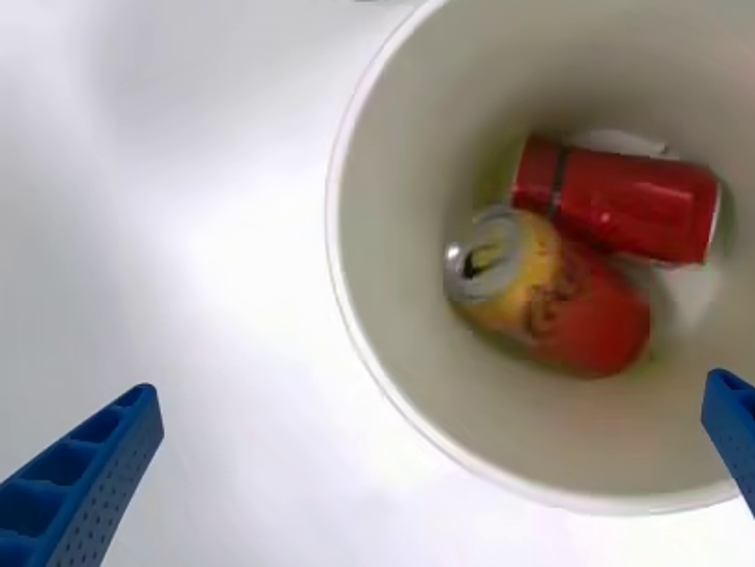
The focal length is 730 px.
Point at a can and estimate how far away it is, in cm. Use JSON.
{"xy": [525, 279], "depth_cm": 37.0}
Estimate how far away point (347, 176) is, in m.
0.28
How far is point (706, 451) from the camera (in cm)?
26.9
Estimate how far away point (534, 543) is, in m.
0.47
